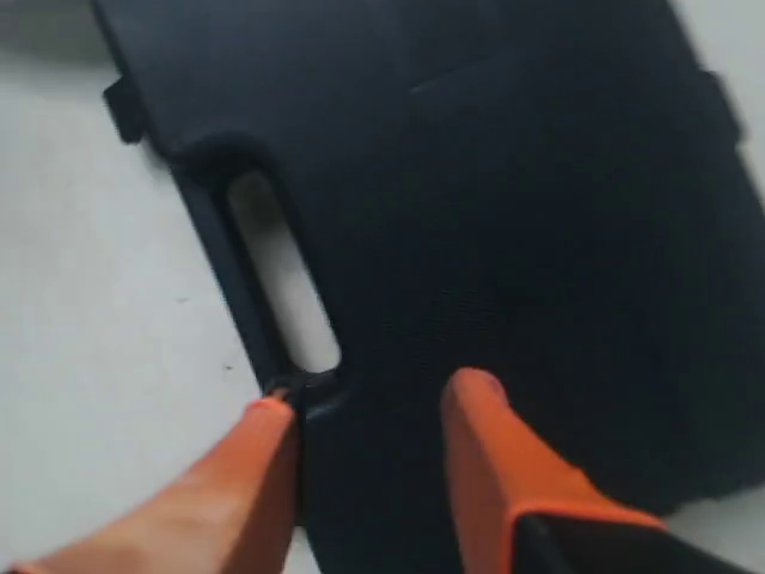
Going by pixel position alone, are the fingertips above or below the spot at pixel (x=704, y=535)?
above
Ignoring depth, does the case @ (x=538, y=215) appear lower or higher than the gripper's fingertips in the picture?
higher
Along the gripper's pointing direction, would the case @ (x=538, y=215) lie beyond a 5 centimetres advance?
yep
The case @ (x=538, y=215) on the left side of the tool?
nope
